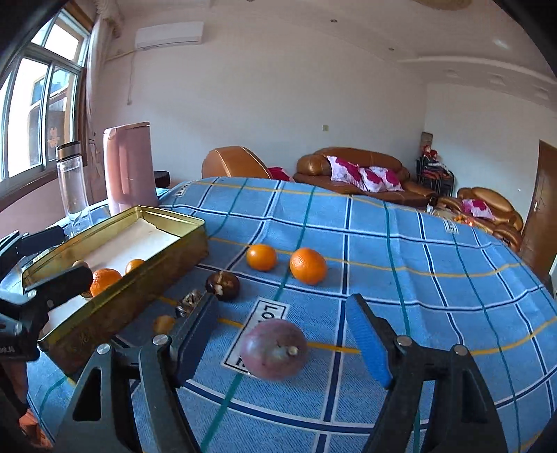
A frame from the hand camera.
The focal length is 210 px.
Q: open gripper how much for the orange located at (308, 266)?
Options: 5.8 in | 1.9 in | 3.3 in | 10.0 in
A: 1.9 in
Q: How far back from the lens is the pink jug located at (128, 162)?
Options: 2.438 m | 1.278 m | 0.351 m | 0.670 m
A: 0.351 m
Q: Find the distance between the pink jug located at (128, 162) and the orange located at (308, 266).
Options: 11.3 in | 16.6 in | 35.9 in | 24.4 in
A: 16.6 in
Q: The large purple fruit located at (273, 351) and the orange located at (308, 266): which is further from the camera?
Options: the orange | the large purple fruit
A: the orange
